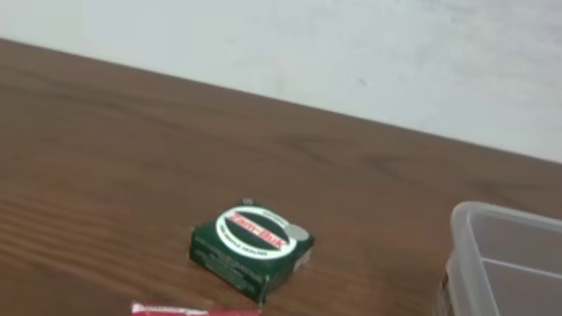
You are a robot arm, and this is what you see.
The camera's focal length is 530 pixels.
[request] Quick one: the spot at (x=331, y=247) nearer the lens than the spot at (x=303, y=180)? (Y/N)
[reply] Y.
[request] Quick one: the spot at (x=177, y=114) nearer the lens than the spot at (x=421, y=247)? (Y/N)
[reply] N.
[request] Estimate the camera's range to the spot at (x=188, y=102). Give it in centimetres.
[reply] About 57.7 centimetres from the camera.
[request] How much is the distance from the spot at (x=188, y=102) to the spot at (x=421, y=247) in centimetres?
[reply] I get 29.3 centimetres.
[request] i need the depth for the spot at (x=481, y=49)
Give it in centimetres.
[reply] Maybe 57.3 centimetres.
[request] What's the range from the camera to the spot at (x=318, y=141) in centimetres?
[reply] Maybe 55.4 centimetres.
